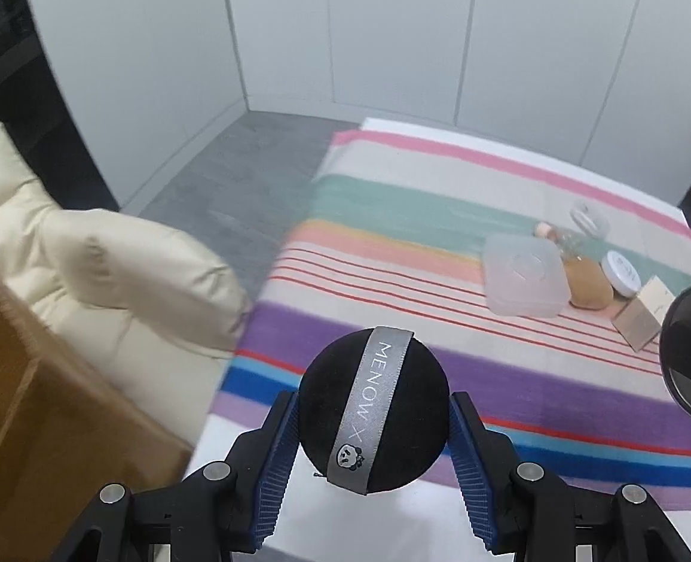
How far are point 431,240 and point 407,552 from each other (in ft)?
0.957

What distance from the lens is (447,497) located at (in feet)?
0.752

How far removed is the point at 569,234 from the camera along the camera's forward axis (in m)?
0.374

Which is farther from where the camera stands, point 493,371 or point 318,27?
point 318,27

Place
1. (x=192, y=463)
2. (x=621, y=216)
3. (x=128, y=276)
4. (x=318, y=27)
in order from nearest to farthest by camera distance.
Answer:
(x=192, y=463) → (x=128, y=276) → (x=621, y=216) → (x=318, y=27)

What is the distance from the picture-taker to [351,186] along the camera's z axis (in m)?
0.429

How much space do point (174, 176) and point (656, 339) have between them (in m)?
1.452

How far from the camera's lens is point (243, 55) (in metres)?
1.279

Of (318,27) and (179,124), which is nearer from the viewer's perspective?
(318,27)

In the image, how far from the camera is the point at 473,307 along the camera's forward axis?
0.324 meters

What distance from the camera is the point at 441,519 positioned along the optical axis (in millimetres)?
220

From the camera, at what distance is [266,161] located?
49.05 inches

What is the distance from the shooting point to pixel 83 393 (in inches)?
5.80

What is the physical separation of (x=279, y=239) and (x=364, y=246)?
68.9cm

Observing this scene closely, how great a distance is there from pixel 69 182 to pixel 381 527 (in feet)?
3.734

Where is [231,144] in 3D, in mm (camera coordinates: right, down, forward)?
(-457, -543, 1341)

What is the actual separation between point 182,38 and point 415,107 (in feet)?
2.887

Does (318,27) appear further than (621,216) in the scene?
Yes

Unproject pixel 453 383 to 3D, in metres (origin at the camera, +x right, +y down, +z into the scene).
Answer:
(0.088, 0.083, 0.282)

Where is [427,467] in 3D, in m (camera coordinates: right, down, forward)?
(0.026, 0.060, 0.107)

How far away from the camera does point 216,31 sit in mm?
1116

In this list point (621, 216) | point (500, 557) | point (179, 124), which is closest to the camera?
point (500, 557)

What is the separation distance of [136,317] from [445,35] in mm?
1135
